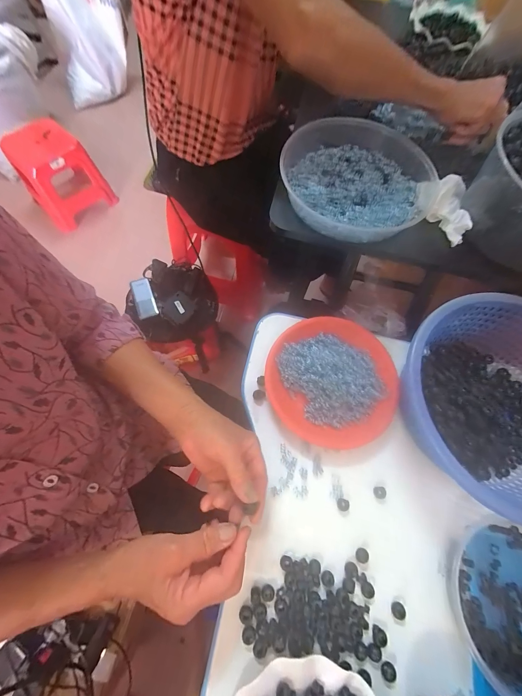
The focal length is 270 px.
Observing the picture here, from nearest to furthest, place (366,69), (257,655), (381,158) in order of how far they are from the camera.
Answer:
(257,655) < (366,69) < (381,158)

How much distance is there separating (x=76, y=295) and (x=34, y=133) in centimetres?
137.1

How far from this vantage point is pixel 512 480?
38.0 cm

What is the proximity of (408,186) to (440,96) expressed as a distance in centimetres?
12.8

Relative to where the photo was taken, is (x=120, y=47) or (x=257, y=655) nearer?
(x=257, y=655)

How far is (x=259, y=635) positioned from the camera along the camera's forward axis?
30.7 cm

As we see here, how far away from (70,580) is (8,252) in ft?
1.001

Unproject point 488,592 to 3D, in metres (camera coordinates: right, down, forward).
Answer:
(0.280, 0.301, 0.334)

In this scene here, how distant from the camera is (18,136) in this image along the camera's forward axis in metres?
1.107

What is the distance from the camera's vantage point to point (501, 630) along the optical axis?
320mm

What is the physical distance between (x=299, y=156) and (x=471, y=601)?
0.657 metres

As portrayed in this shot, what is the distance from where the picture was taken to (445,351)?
44.0 centimetres

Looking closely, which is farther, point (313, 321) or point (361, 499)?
point (313, 321)

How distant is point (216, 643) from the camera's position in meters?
0.306

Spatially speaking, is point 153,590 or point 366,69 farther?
point 366,69

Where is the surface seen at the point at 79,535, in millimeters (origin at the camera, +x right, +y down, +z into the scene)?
(-240, 247, 358)

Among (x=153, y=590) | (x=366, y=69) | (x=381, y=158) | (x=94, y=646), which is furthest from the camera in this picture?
(x=94, y=646)

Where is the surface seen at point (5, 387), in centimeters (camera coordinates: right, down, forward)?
(-21.5, 3.3, 22.9)

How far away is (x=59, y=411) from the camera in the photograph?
0.898ft

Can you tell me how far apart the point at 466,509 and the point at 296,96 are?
0.856 metres

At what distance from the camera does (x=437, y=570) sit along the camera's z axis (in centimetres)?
34.1

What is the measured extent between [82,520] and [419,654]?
430 mm

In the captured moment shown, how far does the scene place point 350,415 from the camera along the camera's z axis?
397mm
